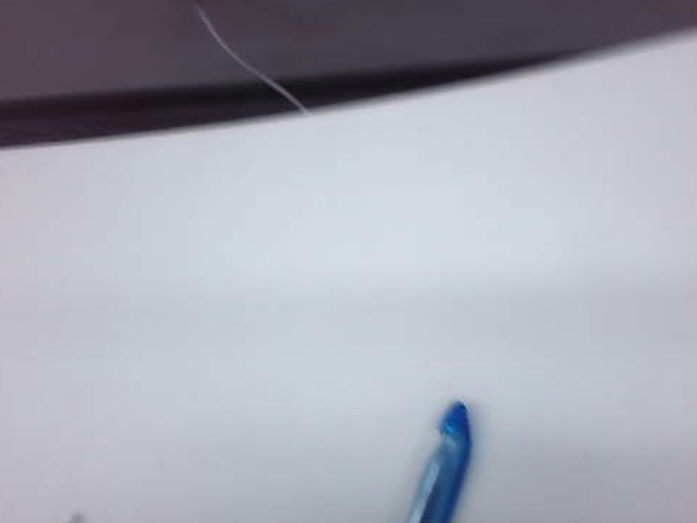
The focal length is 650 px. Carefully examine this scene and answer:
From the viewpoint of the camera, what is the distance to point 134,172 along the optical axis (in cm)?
31.7

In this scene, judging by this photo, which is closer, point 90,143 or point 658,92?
point 658,92

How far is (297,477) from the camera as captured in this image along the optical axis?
0.874ft

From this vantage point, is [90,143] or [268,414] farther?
[90,143]

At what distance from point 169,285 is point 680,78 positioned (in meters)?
0.235

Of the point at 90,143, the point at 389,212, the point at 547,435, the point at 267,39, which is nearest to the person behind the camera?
the point at 547,435

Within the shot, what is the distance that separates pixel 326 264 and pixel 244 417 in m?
0.073

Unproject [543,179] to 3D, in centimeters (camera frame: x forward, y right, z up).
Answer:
(26.8, 8.1, 3.4)

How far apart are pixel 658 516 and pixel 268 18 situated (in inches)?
27.65

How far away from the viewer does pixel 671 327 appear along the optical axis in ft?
0.798

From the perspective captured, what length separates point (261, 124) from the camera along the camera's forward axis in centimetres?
30.6

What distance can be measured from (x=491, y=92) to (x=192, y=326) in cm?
16.5

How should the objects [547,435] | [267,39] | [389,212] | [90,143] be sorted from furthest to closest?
[267,39], [90,143], [389,212], [547,435]

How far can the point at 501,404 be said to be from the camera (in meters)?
0.252

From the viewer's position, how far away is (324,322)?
0.912ft

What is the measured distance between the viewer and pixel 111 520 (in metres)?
0.282

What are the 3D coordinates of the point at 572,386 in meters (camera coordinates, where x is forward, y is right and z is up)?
(0.247, 0.087, -0.048)

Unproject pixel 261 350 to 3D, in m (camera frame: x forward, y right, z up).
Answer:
(0.282, -0.037, -0.038)

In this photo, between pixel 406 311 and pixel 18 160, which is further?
pixel 18 160

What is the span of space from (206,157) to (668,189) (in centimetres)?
20.1

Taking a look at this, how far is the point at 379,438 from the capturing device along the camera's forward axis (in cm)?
26.1

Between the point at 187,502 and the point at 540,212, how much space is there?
0.189 metres

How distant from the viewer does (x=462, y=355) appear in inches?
10.25
